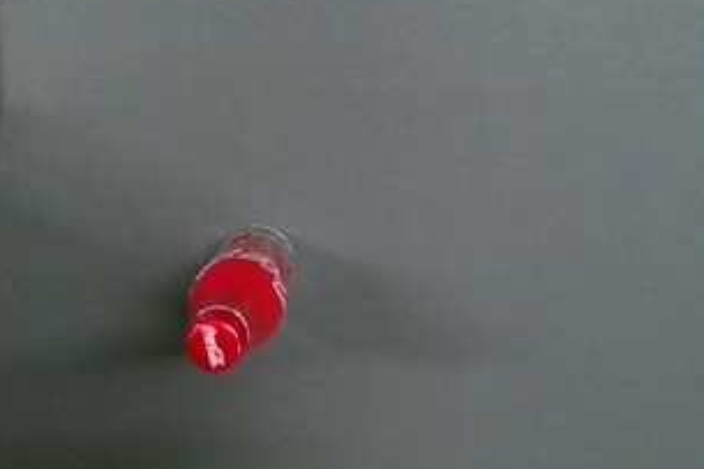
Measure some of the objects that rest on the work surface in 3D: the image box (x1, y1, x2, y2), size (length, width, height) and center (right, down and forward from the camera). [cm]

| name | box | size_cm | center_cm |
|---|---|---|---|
| red soda bottle | [185, 226, 293, 372] | [4.5, 4.2, 18.7] | [-6.0, 2.5, 50.6] |

